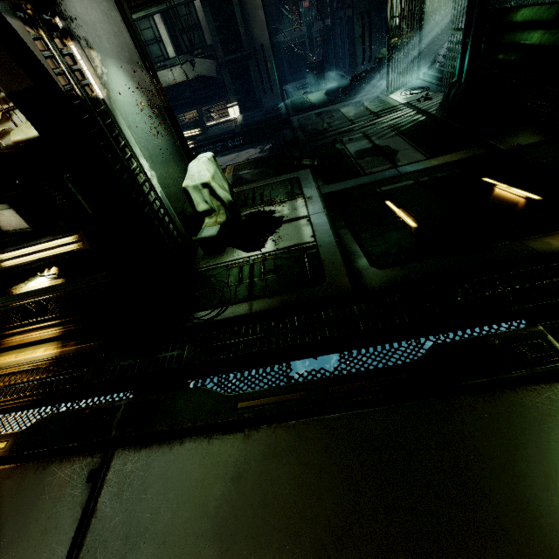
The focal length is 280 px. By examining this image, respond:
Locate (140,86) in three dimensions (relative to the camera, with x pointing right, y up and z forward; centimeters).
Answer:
(-198, 274, 397)

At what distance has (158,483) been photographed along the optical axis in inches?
81.5

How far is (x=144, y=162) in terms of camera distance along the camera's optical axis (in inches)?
141

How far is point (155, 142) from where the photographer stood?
13.4 ft

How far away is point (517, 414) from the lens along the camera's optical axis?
1.85 m

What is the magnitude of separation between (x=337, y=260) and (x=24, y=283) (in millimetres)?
4326

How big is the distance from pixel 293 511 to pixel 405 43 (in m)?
13.0

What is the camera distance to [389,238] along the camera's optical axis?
374 cm

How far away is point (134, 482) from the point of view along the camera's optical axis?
2.11m

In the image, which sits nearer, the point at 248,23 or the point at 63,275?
the point at 63,275

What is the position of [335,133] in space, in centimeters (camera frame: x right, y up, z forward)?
(174, 451, 862)

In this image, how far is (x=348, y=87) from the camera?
41.2ft

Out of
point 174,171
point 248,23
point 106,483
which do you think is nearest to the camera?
point 106,483

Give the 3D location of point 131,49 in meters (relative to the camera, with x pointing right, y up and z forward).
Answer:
(-2.10, 3.26, 3.96)

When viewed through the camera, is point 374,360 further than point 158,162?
No

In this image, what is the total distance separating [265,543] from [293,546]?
177mm

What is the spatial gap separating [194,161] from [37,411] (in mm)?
3664

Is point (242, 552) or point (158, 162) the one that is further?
point (158, 162)

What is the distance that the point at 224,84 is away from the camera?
13.3 metres

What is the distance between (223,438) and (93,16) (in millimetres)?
4719

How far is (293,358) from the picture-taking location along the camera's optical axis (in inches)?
102

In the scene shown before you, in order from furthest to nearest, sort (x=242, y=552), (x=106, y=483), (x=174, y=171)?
(x=174, y=171), (x=106, y=483), (x=242, y=552)

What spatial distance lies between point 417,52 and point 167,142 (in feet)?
35.5
